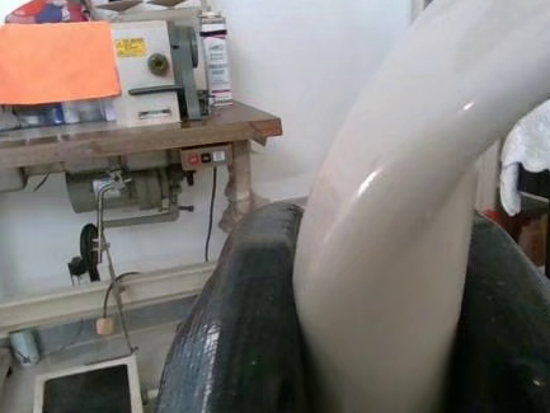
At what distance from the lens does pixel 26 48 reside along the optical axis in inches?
40.61

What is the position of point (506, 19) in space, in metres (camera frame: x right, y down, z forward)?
(0.032, -0.026, 0.072)

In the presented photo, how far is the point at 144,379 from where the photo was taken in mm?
1430

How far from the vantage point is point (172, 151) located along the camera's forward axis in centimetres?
117.0

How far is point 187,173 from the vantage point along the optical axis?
4.569 ft

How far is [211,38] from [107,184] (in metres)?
0.444

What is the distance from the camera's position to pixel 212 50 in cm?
128.9

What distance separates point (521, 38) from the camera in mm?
68

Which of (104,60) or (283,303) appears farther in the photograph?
(104,60)

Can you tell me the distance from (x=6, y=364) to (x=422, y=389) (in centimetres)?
166.9

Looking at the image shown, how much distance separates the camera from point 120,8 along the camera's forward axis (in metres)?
1.350

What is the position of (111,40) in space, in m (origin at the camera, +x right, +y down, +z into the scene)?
(-0.335, -0.341, 1.078)

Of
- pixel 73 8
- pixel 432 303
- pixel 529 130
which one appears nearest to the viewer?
pixel 432 303

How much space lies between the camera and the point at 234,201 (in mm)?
1377

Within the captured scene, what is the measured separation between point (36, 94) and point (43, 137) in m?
0.092

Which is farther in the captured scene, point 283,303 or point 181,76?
point 181,76

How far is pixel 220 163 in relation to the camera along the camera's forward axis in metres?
1.095

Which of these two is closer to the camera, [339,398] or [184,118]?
[339,398]

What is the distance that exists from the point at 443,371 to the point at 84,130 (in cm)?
117.2

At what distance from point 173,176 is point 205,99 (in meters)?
0.275

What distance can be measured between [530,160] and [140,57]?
79.9 cm

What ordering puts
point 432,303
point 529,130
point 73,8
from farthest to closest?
1. point 73,8
2. point 529,130
3. point 432,303

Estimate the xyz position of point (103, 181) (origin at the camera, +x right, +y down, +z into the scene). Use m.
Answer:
(-0.424, -0.063, 1.295)
